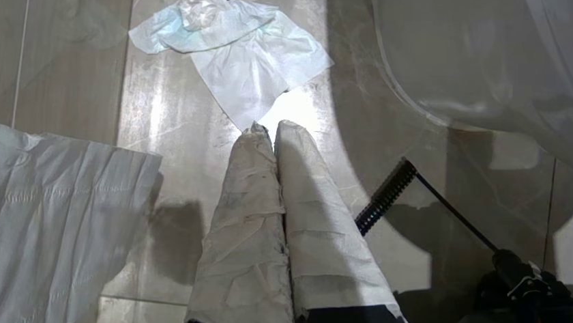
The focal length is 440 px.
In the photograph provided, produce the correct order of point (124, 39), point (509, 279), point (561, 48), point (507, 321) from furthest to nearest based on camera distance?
1. point (124, 39)
2. point (509, 279)
3. point (507, 321)
4. point (561, 48)

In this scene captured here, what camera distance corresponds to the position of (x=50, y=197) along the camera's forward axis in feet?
0.55

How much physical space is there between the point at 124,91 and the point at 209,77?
12.1 centimetres

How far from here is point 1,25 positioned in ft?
0.96

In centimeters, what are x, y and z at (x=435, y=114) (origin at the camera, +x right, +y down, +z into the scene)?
(20.4, -6.5, 64.3)

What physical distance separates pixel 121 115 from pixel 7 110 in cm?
28.0

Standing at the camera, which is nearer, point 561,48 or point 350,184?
point 561,48

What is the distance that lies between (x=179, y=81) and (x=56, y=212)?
1.483ft

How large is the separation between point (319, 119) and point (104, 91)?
29.4 centimetres

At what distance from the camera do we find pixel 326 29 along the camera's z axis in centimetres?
64.2

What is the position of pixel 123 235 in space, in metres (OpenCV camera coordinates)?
(-0.116, 0.053, 0.299)

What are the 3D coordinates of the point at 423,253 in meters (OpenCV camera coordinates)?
(0.187, 0.129, 0.641)

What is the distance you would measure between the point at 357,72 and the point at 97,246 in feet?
1.59

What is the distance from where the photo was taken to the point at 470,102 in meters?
0.54

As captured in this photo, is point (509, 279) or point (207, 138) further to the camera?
point (207, 138)

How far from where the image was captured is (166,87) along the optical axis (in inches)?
23.80

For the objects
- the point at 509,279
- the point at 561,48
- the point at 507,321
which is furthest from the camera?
the point at 509,279

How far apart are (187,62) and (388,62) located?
0.28 meters

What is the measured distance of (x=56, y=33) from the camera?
0.38 m

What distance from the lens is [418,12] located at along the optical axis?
1.780ft

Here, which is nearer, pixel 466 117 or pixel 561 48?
pixel 561 48

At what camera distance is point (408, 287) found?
2.097 feet

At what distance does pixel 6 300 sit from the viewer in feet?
0.48
